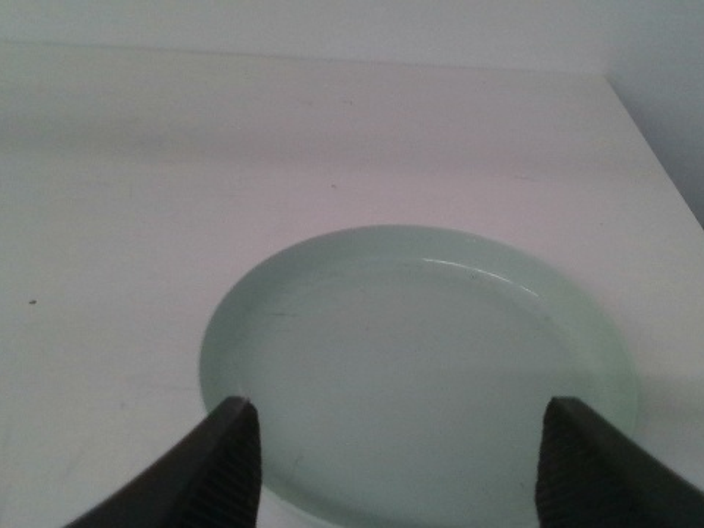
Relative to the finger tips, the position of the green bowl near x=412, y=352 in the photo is higher.
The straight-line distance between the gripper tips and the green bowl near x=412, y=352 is 8 inches.
